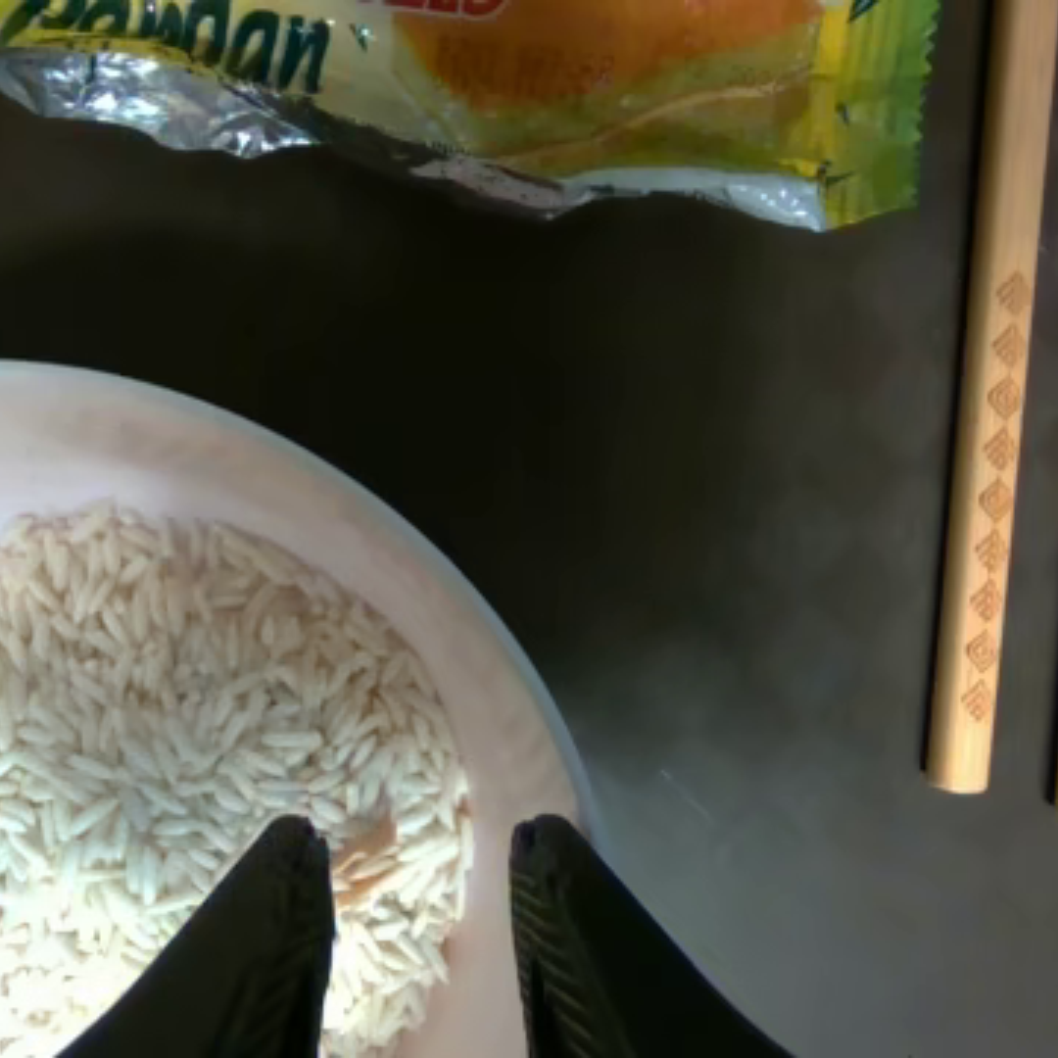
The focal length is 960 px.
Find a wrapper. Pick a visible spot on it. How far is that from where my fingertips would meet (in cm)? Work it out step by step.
Where the fingertips would meet: pixel (401, 868), depth ≈ 9.5 cm
Wrapper: pixel (556, 104), depth ≈ 12.7 cm
Forward = object depth - fingertip depth = 12.7 - 9.5 = 3.2 cm
Right of the fingertips ≈ 2.0 cm
Down from the fingertips ≈ -9.1 cm
Total distance = sqrt(forward^2 + right^2 + down^2) = sqrt(3.2^2 + 2.0^2 + (-9.1)^2) = 9.9 cm
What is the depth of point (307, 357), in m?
0.134
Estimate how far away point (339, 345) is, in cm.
13.4
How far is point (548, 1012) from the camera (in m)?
0.079
